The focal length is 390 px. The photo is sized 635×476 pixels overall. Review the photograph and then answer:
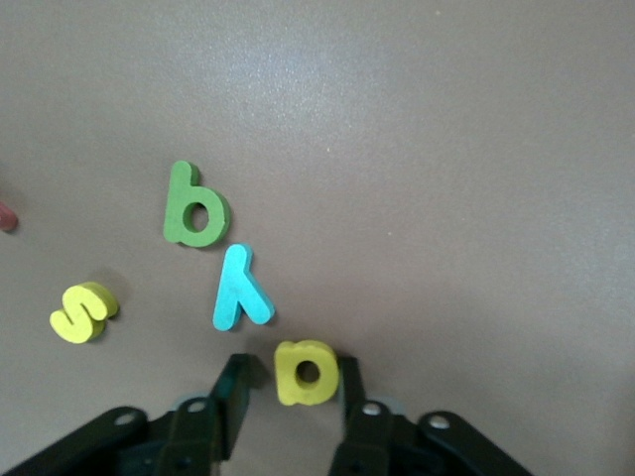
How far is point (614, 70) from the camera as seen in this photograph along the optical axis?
0.464ft

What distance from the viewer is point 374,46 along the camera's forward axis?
0.486 ft

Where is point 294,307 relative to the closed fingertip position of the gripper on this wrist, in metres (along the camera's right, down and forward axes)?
(0.000, -0.032, -0.007)

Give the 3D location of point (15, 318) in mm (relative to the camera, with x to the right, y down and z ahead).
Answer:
(-134, 35, 168)

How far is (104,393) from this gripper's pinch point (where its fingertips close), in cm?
8.4

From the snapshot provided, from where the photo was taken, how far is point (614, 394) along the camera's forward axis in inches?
5.84

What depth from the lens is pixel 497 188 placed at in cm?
14.8

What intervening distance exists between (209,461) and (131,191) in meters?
0.11

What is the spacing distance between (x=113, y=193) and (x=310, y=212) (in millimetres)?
83

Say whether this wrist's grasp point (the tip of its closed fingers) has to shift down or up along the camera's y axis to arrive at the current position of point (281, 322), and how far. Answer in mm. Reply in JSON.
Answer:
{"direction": "up", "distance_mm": 26}

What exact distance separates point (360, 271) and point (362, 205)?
26mm

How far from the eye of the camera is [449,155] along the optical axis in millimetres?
148

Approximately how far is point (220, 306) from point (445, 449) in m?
0.09

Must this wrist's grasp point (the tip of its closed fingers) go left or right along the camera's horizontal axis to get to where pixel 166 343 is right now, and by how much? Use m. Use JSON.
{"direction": "left", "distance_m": 0.055}

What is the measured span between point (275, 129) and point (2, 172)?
0.395 ft

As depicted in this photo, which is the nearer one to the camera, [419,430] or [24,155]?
[419,430]

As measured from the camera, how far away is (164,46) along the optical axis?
155mm

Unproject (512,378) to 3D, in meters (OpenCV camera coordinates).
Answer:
(0.076, 0.055, 0.151)

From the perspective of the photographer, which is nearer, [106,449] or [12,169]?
[106,449]

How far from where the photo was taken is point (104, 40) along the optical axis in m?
0.16

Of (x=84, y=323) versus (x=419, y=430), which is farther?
(x=84, y=323)

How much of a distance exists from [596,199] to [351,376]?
0.375 feet

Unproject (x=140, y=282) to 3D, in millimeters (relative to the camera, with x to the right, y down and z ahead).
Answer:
(-76, 18, 162)

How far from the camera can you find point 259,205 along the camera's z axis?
15.6cm

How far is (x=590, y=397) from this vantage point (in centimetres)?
14.9
